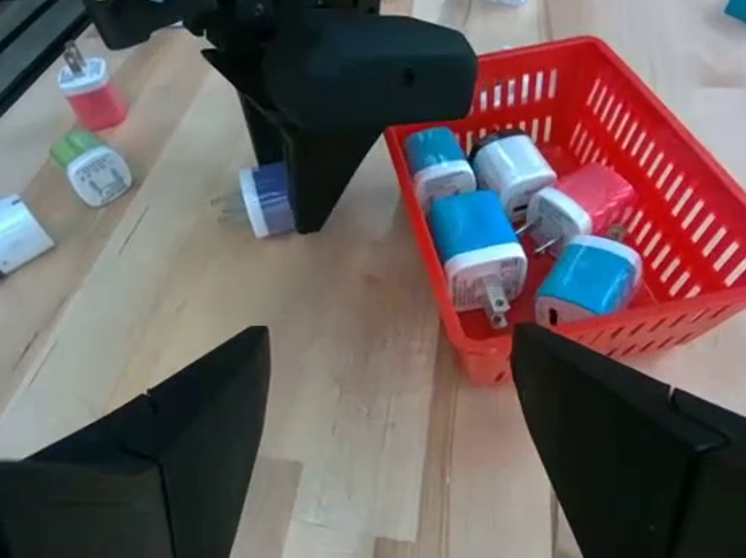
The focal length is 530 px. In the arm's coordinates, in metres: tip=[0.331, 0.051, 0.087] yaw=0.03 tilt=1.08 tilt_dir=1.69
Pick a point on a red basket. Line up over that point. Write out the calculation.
Red basket: pixel (745, 244)
Where the gripper would land: (428, 501)
Error right in the picture: about 0.112 m
Error up in the picture: about 0.061 m
Picture right, in the arm's axes = (cos(yaw), sin(yaw)) = (cos(0.03), sin(0.03)) = (1.000, 0.030)
Picture up, in the arm's axes = (-sin(yaw), cos(yaw)) = (-0.030, 1.000)
Move = error right * picture right + error up * picture up = 0.112 * (1.000, 0.030) + 0.061 * (-0.030, 1.000) = (0.110, 0.064) m
Target = tip + move = (0.331, 0.051) + (0.110, 0.064) = (0.441, 0.115) m
Length of the move = sqrt(0.110^2 + 0.064^2) = 0.127 m
Lined up to begin with (within 0.02 m)? 0.127 >= 0.02, so no
